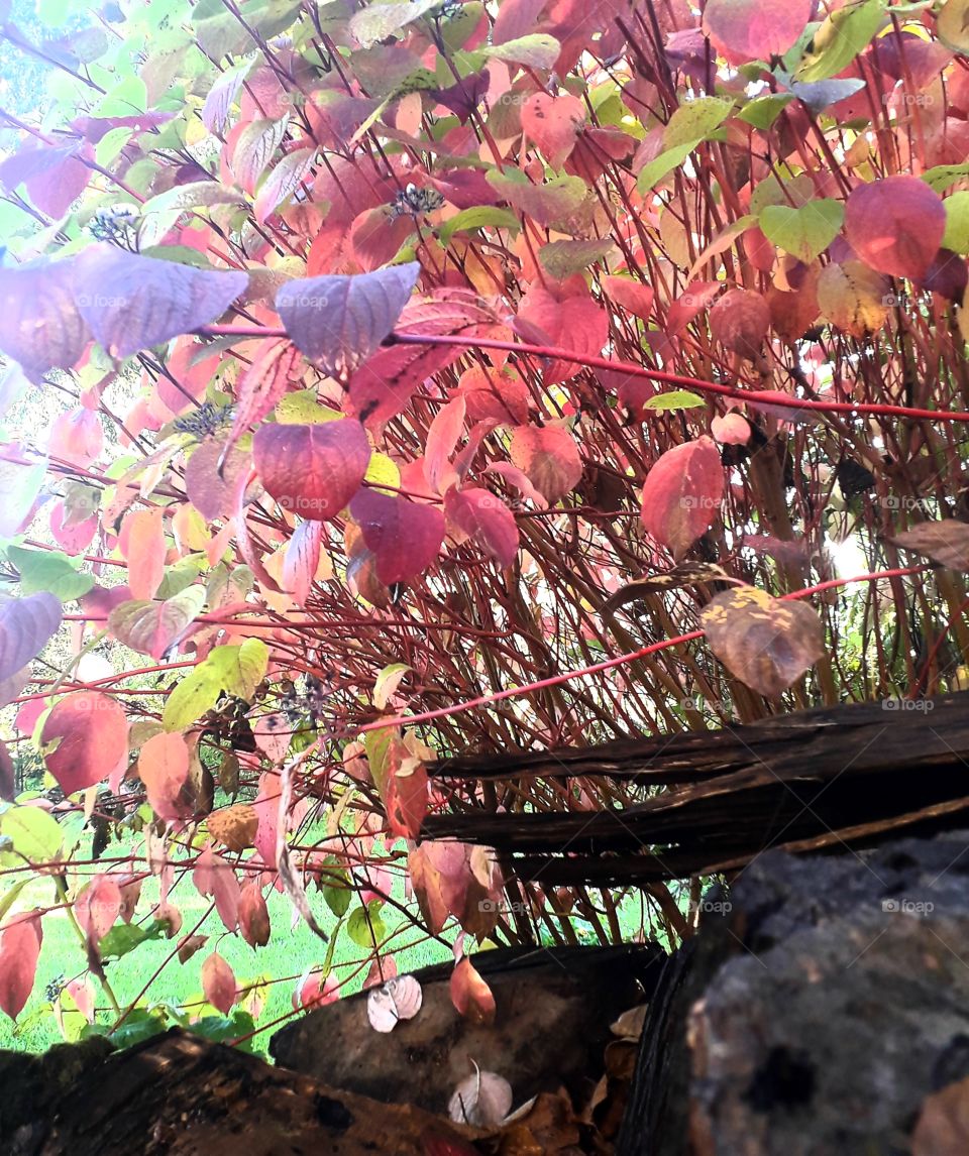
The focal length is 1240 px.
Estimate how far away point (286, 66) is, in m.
0.820
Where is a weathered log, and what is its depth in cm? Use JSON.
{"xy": [516, 1042], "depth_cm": 94.7}
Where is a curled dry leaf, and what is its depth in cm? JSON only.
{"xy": [763, 639], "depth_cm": 60.1}
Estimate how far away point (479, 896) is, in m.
0.868
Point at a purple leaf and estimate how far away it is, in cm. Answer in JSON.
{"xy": [148, 298], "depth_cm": 50.6}
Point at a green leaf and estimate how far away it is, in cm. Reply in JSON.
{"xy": [48, 573], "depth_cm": 76.9}
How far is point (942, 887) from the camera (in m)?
0.564
